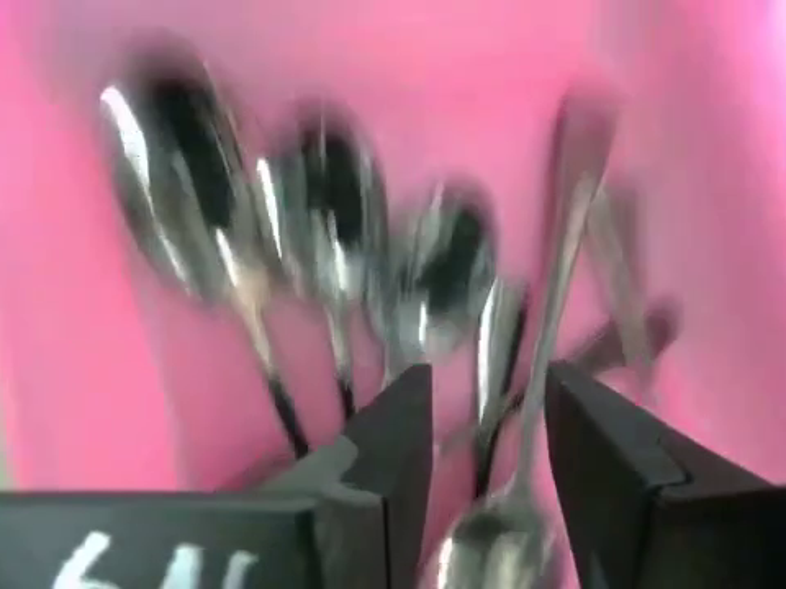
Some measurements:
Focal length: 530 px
fingertip-to-spoon at (187, 203) lateral offset: left: 8 cm
vertical fingertip jog to the spoon at (187, 203) in wrist frame: up: 3 cm
forward gap from the jaw tips along the gripper's pointing direction to the spoon at (187, 203): 6 cm
